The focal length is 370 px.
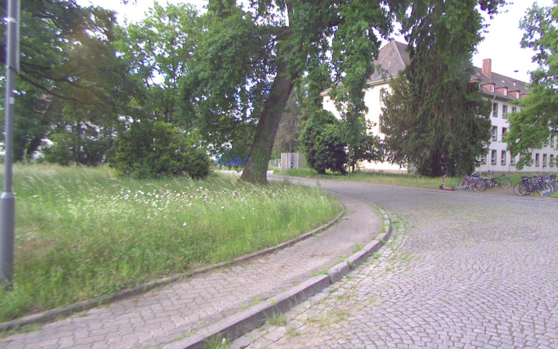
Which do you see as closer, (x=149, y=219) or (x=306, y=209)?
(x=149, y=219)

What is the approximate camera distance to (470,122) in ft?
96.9

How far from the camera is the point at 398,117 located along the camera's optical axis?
3095cm

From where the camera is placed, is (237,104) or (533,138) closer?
(237,104)

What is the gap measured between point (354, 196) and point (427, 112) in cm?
1686

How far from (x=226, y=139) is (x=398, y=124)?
54.2 ft

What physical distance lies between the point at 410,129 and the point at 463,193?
1221 centimetres

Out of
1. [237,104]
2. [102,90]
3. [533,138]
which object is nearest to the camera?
[237,104]

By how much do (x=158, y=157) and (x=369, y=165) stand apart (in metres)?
32.6

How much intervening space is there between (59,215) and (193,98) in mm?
11016

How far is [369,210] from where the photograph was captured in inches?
472

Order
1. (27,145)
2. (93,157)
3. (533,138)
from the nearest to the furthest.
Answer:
(533,138) → (93,157) → (27,145)

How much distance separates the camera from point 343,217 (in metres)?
10.2

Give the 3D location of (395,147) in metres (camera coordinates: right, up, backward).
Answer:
(10.40, 2.34, -32.30)

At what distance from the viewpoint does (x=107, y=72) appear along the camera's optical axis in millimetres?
16012

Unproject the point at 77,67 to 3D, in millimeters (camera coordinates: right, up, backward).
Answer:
(-10752, 5495, -20347)

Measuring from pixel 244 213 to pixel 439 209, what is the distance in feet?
26.6

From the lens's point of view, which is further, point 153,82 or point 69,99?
point 153,82

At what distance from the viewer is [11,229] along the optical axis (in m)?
4.45

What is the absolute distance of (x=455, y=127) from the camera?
28.4 meters

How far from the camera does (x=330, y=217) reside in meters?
9.34

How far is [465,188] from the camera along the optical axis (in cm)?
2346

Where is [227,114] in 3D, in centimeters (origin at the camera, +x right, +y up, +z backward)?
(-276, 312, -1998)
